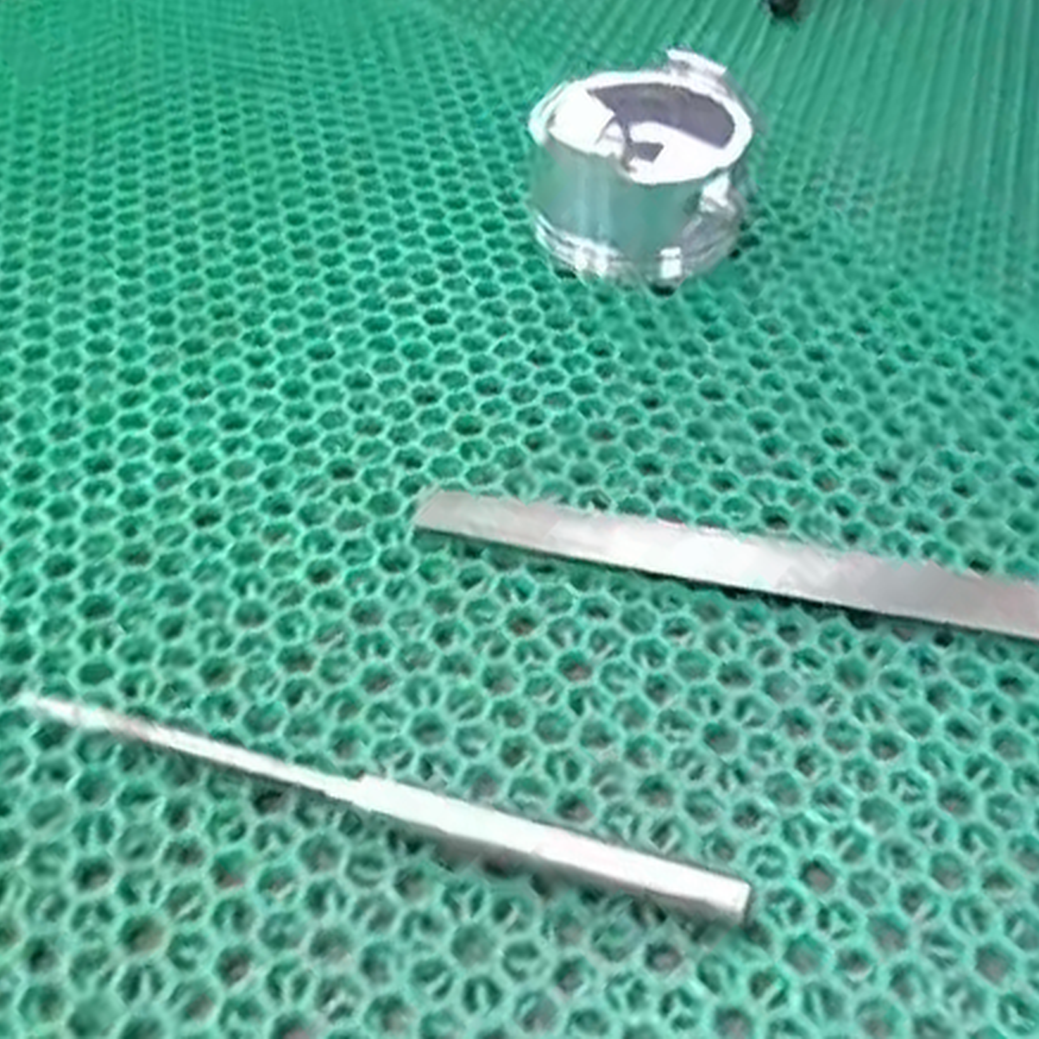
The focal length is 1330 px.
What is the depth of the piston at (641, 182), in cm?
49.2
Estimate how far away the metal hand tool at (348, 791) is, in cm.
31.9
